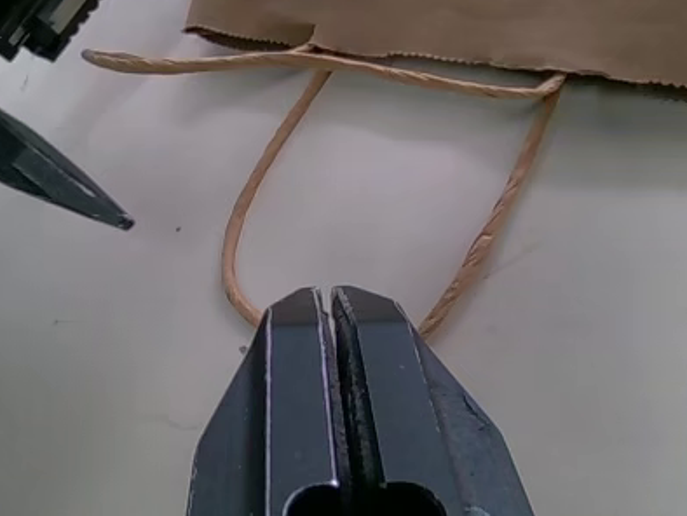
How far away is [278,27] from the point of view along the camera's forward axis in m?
0.225

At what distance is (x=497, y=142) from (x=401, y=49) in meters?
0.044

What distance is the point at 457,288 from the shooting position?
17.0 cm

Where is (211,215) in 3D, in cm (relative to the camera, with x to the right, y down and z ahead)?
(-4.0, -1.3, 20.6)

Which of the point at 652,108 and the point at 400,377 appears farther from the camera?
the point at 652,108

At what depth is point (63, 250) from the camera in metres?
0.220

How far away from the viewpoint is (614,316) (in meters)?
0.157

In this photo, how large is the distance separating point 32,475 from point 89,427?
2.2 centimetres

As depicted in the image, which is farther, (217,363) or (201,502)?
(217,363)

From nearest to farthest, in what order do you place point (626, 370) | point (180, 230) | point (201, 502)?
point (201, 502) < point (626, 370) < point (180, 230)

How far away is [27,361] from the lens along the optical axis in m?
0.205

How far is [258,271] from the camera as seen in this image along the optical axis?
7.56 inches

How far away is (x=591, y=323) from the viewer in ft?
0.516

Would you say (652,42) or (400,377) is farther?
(652,42)

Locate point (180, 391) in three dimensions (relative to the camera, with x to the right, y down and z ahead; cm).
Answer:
(-4.4, 3.6, 18.3)

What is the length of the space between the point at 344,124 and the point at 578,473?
114 millimetres

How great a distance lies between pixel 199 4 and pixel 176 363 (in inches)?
5.07

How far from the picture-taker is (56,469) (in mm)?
184

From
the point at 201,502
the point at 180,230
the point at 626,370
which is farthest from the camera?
the point at 180,230

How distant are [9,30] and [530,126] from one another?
14.7cm

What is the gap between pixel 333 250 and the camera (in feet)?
0.613

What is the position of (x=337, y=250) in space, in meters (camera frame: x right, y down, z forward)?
(-0.002, -0.002, 0.186)
